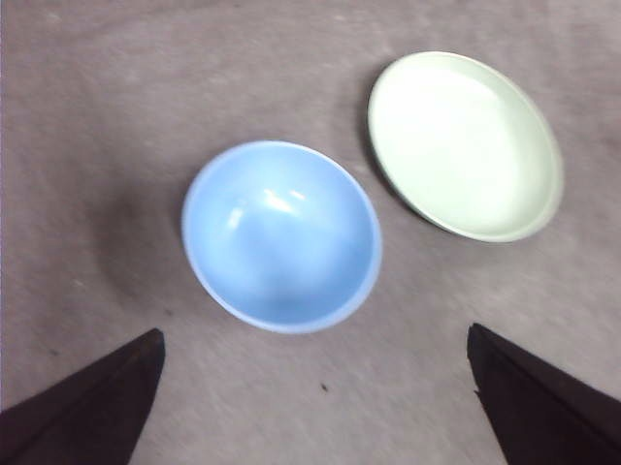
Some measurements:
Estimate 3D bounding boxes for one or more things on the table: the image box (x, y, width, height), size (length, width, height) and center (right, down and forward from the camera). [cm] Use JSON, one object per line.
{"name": "blue bowl", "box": [181, 141, 200, 192], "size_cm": [13.8, 13.4, 5.3], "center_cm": [-2.1, 0.7, 32.8]}
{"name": "light green bowl", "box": [368, 51, 195, 191], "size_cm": [20.4, 18.1, 2.4], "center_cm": [15.0, -8.6, 43.0]}

